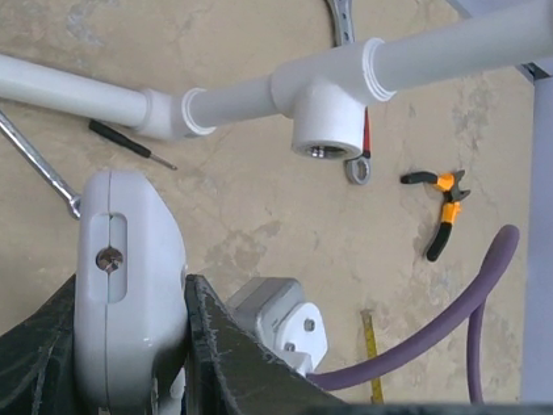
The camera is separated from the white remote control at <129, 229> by 10.6 centimeters.
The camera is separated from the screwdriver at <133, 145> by 39.5 centimeters.
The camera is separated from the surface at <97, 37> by 38.4 centimeters.
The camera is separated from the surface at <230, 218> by 47.1 centimeters.
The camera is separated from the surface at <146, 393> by 10.3 centimeters.
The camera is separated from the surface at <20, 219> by 33.6 centimeters.
